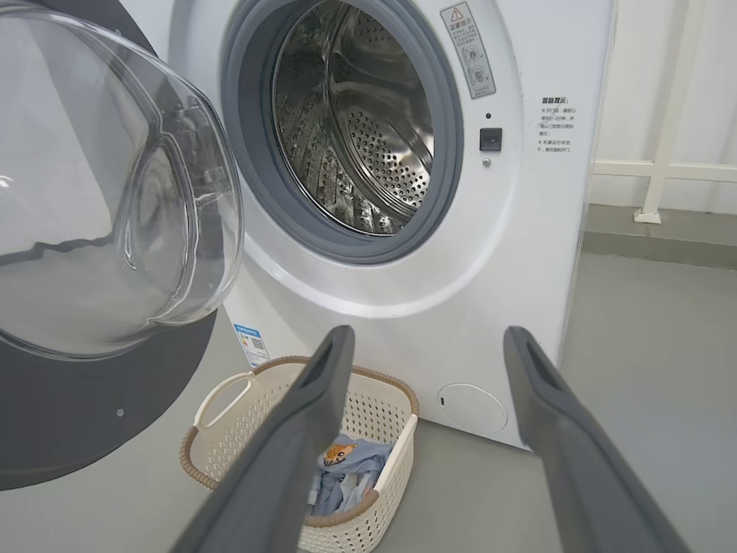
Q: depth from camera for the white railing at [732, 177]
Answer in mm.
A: 836
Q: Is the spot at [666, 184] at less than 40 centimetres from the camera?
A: nope
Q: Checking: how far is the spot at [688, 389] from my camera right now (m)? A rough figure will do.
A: 0.58
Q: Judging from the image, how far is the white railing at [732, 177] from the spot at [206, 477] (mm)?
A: 1257
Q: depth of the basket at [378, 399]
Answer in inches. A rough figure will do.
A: 22
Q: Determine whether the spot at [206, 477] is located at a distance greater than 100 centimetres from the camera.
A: nope
